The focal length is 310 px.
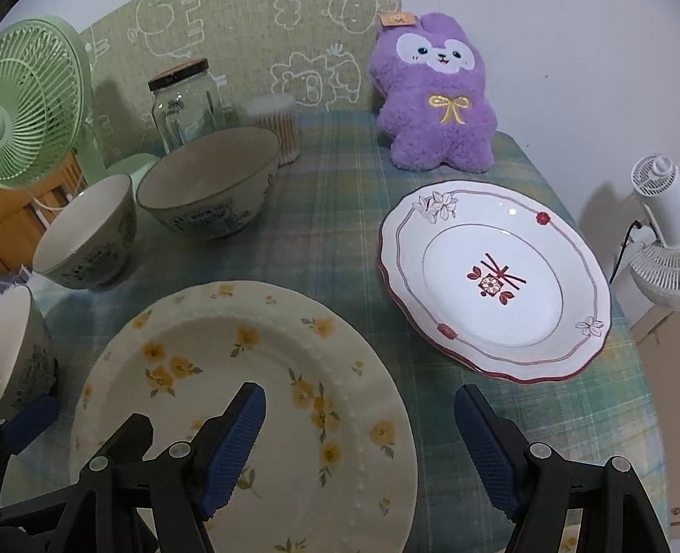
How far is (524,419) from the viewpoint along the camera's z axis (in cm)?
14.3

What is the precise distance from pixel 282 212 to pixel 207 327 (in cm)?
13.8

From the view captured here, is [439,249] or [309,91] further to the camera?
[309,91]

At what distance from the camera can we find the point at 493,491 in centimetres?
6.3

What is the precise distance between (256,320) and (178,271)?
0.396 ft

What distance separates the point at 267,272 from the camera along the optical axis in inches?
8.96

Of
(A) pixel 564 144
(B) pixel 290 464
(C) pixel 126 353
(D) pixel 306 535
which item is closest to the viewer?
(D) pixel 306 535

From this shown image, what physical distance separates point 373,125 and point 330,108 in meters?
0.073

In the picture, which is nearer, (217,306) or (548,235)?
(217,306)

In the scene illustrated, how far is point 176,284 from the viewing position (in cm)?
22.7

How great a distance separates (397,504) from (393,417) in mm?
40

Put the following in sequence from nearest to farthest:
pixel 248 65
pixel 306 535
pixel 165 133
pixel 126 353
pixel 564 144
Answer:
pixel 306 535, pixel 126 353, pixel 165 133, pixel 248 65, pixel 564 144

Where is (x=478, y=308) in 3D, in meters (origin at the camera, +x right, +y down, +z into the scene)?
(0.092, 0.020, 0.189)

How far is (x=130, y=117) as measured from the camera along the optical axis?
14.67 inches

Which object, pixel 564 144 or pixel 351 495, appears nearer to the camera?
pixel 351 495

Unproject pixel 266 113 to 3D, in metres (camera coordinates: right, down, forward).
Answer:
(-0.077, -0.170, 0.279)

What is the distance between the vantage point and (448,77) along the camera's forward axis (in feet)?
0.828

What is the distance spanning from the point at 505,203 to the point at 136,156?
1.630ft

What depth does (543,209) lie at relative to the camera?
21.7 cm

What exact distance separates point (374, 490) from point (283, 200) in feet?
0.827

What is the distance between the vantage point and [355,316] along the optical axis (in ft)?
0.651

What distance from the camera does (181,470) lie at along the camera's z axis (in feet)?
0.198

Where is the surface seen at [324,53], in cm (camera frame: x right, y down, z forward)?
(-2.6, -30.4, 33.5)
